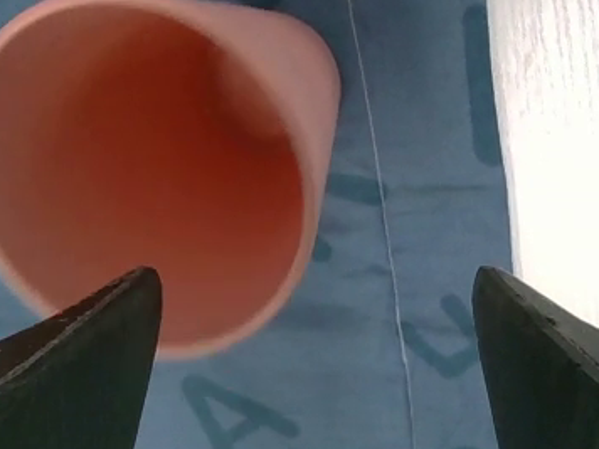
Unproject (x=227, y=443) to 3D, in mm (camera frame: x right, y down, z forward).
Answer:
(-35, 108, 333)

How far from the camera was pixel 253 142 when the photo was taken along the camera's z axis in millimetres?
272

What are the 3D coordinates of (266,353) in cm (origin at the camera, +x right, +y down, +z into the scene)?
(-1.5, 5.9, 30.8)

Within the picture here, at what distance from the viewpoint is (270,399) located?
318 millimetres

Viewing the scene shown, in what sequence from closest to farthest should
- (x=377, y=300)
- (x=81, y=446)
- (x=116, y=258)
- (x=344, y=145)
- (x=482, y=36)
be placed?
(x=81, y=446)
(x=116, y=258)
(x=482, y=36)
(x=344, y=145)
(x=377, y=300)

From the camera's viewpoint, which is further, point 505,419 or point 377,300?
point 377,300

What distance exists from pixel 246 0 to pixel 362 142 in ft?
0.235

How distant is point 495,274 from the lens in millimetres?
139

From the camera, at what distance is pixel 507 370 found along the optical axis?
4.92 inches

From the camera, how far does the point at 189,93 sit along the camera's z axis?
25.8 cm

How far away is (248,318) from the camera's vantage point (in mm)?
157

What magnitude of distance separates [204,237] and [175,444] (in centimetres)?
17.2

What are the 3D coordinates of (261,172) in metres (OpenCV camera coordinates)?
(-0.015, -0.021, 0.258)

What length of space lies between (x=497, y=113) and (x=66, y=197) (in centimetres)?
15.9

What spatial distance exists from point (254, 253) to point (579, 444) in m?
0.117

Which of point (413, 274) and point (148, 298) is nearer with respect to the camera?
point (148, 298)

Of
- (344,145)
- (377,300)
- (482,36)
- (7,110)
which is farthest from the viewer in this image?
(377,300)

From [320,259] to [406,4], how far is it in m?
0.112

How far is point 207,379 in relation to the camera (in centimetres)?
32.0

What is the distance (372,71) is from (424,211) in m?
0.061

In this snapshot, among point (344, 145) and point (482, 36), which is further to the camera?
point (344, 145)

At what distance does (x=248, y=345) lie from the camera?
0.309 metres

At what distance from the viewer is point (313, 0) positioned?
24.8 centimetres
